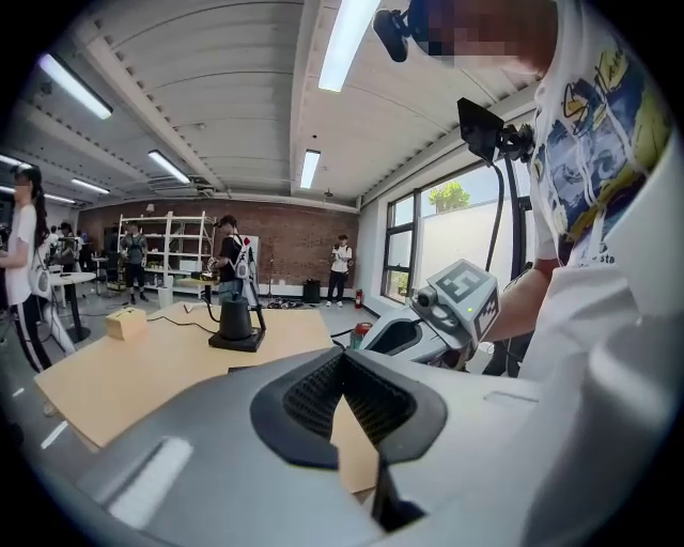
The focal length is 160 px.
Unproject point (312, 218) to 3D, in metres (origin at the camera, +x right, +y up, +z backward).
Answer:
(-0.757, 1.392, -4.111)

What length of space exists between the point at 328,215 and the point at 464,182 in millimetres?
3213

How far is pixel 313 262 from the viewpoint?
4227 mm

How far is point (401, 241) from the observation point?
10.356 feet

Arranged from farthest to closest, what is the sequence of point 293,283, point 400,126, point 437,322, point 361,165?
point 293,283, point 361,165, point 400,126, point 437,322

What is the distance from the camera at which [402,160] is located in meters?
2.306

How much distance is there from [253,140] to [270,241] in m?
2.397

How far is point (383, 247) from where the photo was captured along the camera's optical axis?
3581mm

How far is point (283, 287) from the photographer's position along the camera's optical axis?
13.276ft

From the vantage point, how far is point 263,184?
3.401 m

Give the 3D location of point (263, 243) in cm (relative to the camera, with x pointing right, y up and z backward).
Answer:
(-196.5, 70.8, -381.3)

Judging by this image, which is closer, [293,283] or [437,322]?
[437,322]

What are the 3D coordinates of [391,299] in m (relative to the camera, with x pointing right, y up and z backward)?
(1.053, -0.602, -3.256)

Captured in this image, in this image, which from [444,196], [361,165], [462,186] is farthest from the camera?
[361,165]

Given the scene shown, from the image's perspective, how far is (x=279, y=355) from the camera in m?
0.539

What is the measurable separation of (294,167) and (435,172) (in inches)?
91.34

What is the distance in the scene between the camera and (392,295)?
11.132 feet

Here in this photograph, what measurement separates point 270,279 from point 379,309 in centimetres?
276.5

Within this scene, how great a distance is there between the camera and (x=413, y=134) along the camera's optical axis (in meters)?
1.649

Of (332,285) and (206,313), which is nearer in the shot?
(206,313)

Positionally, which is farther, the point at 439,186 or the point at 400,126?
the point at 439,186

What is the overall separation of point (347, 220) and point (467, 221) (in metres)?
3.086

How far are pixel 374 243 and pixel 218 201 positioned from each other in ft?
13.356
